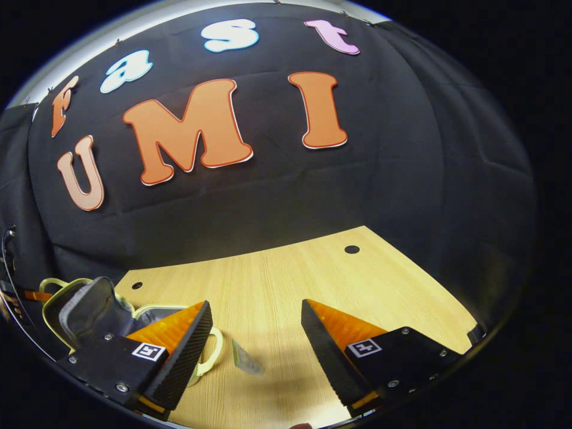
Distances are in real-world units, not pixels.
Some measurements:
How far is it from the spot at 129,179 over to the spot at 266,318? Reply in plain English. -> The distance is about 0.613 meters.
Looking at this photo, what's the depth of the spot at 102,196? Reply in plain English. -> The spot at 102,196 sits about 0.425 meters away.
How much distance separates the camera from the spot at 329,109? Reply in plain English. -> I'd estimate 0.500 meters.
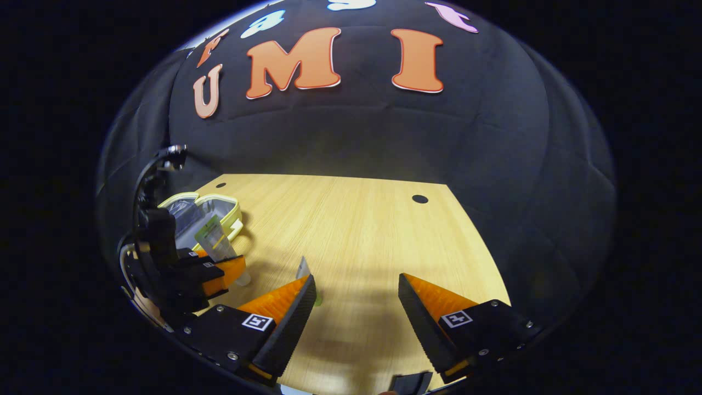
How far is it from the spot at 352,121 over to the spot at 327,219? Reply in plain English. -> The distance is about 0.353 meters.
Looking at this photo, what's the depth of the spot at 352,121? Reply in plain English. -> The spot at 352,121 sits about 0.505 meters away.
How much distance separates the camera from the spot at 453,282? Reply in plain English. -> I'd estimate 0.258 meters.
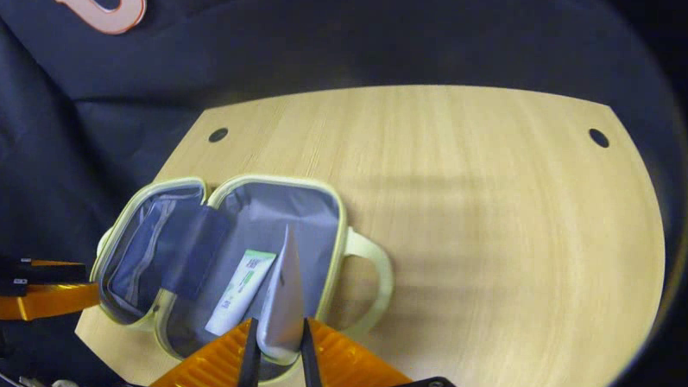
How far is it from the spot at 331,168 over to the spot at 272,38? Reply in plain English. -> The distance is about 0.300 meters.
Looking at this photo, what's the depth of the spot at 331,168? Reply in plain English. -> The spot at 331,168 sits about 0.464 meters away.
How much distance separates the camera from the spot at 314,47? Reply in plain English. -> I'd estimate 0.450 meters.
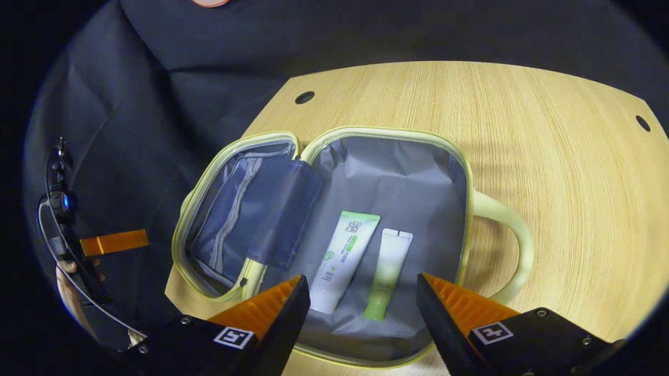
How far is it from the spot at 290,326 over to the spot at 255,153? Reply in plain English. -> The distance is about 0.345 meters.
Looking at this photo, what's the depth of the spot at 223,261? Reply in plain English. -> The spot at 223,261 sits about 0.311 meters away.
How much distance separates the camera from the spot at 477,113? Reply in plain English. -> I'd estimate 0.305 meters.
